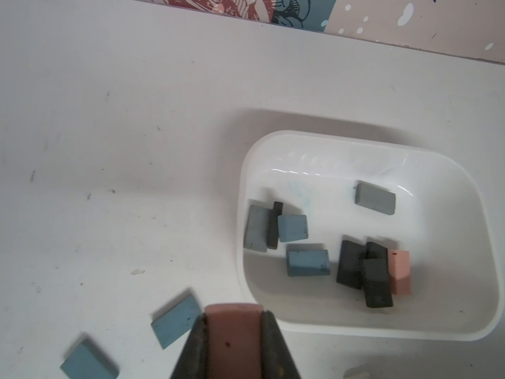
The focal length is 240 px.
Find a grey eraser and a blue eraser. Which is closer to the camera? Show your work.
Grey eraser: at (373, 198), depth ≈ 27.9 cm
Blue eraser: at (89, 369), depth ≈ 20.9 cm
Compare the depths: 20.9 < 27.9
Answer: blue eraser
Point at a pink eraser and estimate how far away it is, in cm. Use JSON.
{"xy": [398, 257], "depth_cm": 25.8}
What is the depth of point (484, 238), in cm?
23.5
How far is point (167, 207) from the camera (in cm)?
26.2
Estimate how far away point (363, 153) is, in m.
0.249
